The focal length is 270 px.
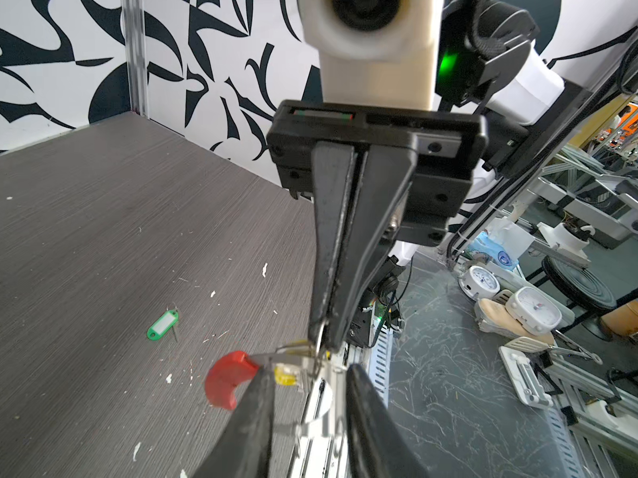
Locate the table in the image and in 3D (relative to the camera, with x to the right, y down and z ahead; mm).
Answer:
(40, 248), at (-445, 14, 409)

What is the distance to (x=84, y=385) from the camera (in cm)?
32.6

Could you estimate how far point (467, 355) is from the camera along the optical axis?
0.579m

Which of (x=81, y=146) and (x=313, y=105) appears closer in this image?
(x=313, y=105)

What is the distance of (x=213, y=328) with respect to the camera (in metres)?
0.430

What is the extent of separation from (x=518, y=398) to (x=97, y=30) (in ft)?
3.891

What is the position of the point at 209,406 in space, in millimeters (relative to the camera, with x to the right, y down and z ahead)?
(-146, 209, 359)

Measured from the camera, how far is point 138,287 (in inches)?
16.78

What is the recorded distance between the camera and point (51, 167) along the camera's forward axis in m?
0.520

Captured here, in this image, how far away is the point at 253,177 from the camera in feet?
2.438

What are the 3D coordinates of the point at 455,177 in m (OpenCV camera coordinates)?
(0.068, -0.029, 0.135)

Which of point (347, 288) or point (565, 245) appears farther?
point (565, 245)

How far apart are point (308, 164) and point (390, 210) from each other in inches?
1.99

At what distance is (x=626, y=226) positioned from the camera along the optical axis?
0.589m

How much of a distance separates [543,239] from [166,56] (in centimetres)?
144.4

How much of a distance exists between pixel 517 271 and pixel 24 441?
113.5 cm

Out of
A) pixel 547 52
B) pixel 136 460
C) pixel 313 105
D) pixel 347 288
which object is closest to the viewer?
pixel 347 288

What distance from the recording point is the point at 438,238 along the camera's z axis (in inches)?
6.17
